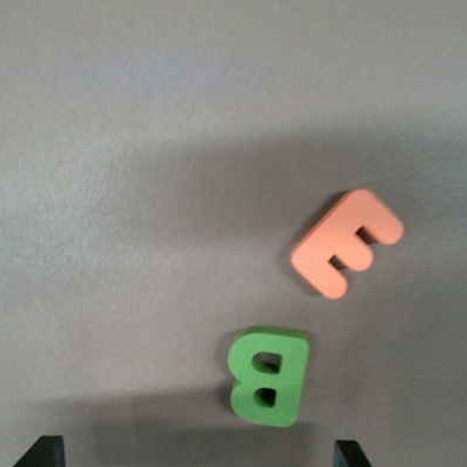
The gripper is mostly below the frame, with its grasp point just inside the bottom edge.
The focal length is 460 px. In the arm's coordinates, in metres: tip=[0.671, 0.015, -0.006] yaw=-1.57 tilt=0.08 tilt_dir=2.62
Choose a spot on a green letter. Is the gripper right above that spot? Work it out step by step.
Green letter: pixel (267, 357)
Going straight down, the gripper lands at: (199, 460)
Error right in the picture: about 0.025 m
Error up in the picture: about 0.039 m
Picture right, in the arm's axes = (cos(yaw), sin(yaw)) = (cos(-1.57), sin(-1.57)) = (0.001, -1.000)
Picture up, in the arm's axes = (-sin(yaw), cos(yaw)) = (1.000, 0.001)
Move = error right * picture right + error up * picture up = 0.025 * (0.001, -1.000) + 0.039 * (1.000, 0.001) = (0.039, -0.025) m
Target = tip + move = (0.671, 0.015) + (0.039, -0.025) = (0.710, -0.010) m
Distance to move = sqrt(0.039^2 + (-0.025)^2) = 0.046 m
Lined up (within 0.02 m)? 0.046 >= 0.02, so no
